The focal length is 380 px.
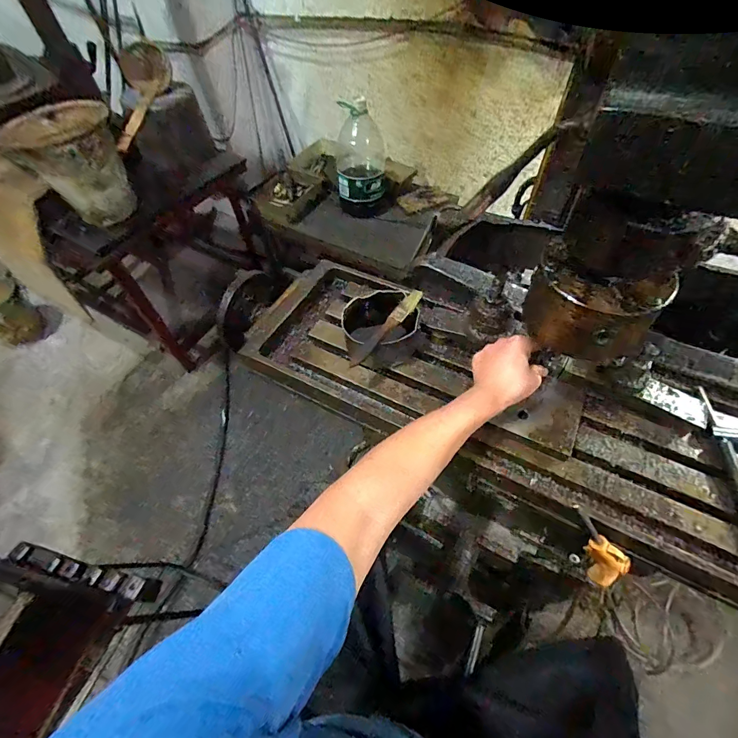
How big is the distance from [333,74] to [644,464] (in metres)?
1.781

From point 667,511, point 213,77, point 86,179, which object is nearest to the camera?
point 667,511

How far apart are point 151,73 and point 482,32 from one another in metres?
1.063

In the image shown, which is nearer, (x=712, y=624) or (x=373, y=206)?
(x=712, y=624)

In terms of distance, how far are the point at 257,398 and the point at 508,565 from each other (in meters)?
1.051

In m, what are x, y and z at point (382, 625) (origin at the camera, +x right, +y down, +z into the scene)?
(0.021, 0.398, 0.594)

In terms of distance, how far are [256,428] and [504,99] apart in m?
1.468

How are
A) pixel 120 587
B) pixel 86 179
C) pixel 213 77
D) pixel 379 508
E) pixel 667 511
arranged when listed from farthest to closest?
pixel 213 77 → pixel 86 179 → pixel 120 587 → pixel 667 511 → pixel 379 508

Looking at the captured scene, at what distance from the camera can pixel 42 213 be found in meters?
1.049

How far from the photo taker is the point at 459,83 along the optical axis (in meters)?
1.380

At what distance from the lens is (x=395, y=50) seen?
1.361m

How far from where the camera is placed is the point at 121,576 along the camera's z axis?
23.29 inches

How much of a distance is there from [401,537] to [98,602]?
0.464 metres

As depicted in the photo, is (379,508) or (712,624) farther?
(712,624)

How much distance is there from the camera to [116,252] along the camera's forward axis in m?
1.256

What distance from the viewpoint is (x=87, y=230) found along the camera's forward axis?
3.973 ft

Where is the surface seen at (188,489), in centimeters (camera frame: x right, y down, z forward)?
(-68.0, 45.3, 144.6)

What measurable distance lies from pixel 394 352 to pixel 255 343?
0.711 feet

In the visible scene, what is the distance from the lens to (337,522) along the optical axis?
11.67 inches

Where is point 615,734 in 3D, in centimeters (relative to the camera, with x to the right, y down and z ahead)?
(29.9, 44.2, 46.3)

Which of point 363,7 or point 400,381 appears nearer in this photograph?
point 400,381

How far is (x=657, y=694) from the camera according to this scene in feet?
3.351

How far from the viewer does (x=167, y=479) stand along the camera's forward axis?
4.659 feet
